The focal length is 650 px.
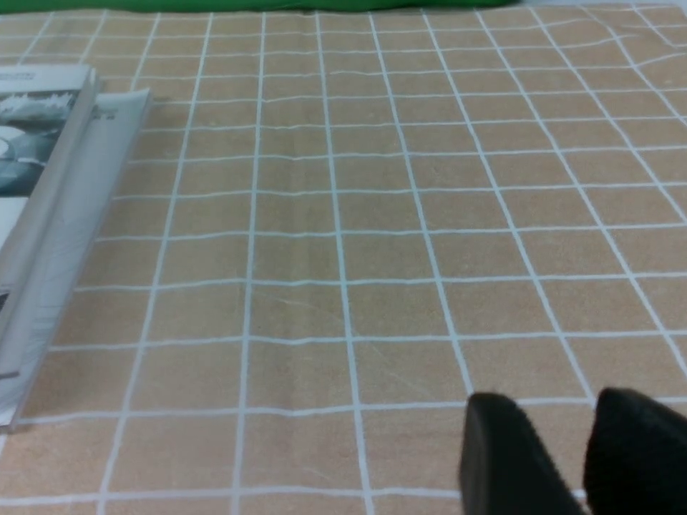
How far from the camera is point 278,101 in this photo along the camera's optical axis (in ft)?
1.643

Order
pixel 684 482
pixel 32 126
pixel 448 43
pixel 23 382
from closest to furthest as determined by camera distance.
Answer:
pixel 684 482, pixel 23 382, pixel 32 126, pixel 448 43

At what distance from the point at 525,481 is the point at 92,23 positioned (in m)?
0.644

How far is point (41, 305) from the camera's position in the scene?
319mm

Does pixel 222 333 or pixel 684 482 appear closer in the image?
pixel 684 482

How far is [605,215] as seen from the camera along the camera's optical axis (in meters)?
0.393

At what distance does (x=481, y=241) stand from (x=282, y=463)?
0.589ft

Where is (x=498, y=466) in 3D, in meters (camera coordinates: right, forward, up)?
(0.021, 0.091, -0.029)

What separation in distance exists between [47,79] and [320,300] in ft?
0.854

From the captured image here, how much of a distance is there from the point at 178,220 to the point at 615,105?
0.335 m

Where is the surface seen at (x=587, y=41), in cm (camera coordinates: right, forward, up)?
(21.4, 58.8, 19.0)

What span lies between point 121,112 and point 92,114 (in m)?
0.020

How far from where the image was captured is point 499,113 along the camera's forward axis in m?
0.489

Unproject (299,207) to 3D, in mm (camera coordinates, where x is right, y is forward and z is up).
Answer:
(-27, 396, 31)

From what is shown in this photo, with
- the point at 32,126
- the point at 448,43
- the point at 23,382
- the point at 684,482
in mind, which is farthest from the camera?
the point at 448,43

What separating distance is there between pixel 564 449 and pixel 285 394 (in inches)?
4.64

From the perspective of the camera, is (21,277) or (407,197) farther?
(407,197)

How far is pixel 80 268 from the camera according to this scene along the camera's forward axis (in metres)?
0.344

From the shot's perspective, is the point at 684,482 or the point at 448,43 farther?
the point at 448,43

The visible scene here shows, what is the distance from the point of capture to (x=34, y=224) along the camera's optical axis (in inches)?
12.74

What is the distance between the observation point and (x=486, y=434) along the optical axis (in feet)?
0.328

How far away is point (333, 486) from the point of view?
0.250 m

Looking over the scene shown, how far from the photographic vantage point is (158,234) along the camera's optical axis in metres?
0.370
